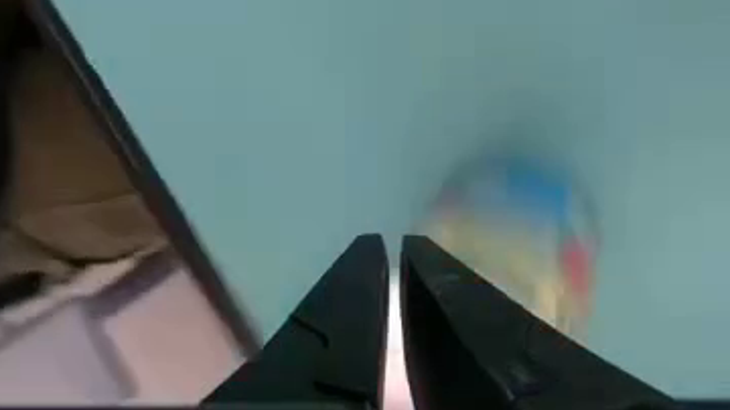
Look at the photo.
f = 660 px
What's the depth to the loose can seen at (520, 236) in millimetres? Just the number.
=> 206
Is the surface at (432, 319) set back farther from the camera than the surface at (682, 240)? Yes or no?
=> No.
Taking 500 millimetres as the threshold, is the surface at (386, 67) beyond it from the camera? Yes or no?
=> No.
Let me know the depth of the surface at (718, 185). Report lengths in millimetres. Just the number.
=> 224
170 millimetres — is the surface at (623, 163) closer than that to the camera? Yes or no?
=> No.
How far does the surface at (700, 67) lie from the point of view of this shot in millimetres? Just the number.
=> 214
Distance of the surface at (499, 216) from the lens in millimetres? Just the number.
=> 216
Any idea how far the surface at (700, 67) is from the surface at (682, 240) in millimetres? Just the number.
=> 61
